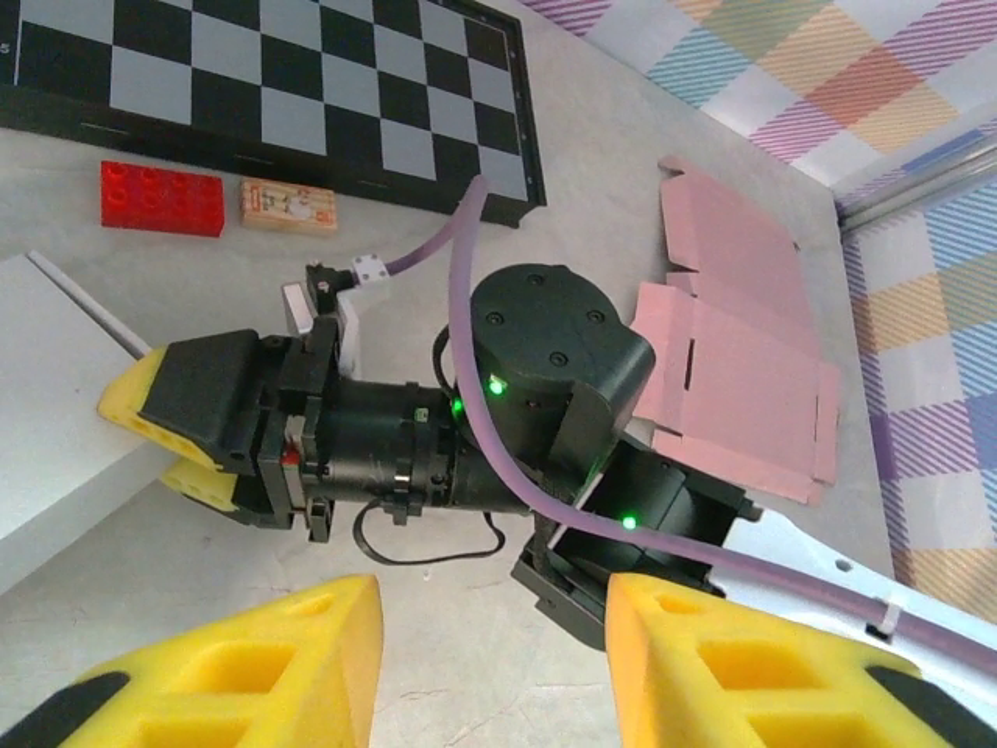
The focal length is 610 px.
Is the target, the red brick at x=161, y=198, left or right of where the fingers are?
left
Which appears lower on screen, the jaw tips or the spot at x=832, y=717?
the spot at x=832, y=717
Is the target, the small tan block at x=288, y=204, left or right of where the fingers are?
left
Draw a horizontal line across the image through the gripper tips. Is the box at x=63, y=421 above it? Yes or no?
yes
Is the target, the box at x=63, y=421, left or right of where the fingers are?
left
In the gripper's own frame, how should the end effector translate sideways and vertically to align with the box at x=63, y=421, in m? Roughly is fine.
left: 0.17 m, down: 0.05 m
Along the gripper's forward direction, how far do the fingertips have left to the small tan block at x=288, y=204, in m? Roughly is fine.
~0.34 m
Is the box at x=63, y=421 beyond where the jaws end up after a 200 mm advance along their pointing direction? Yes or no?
no
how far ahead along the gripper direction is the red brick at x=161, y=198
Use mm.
~290 mm
